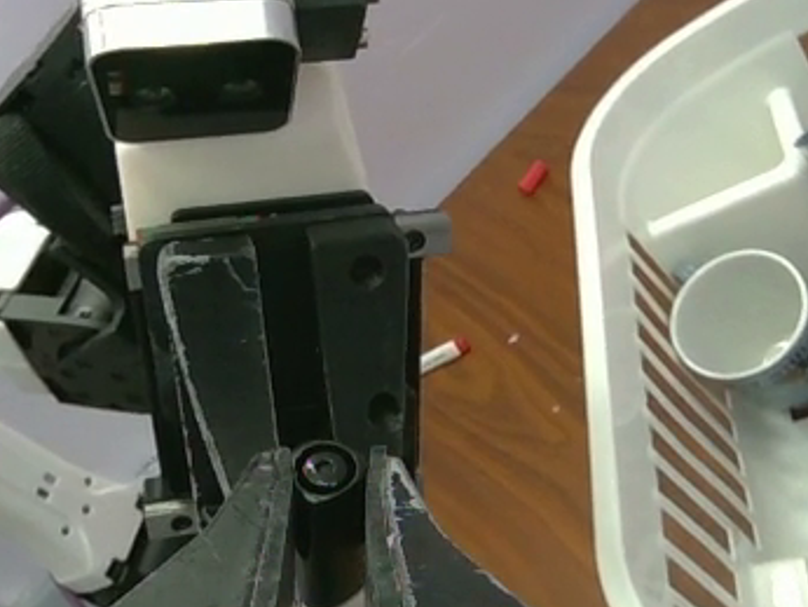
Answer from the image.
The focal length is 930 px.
Question: Is the cup inside a full-height crop that spans from the image's left edge to the gripper?
Answer: no

Question: If the gripper is at the image centre, which way, right or left, must it move in the image to get away from the cup?
Answer: left

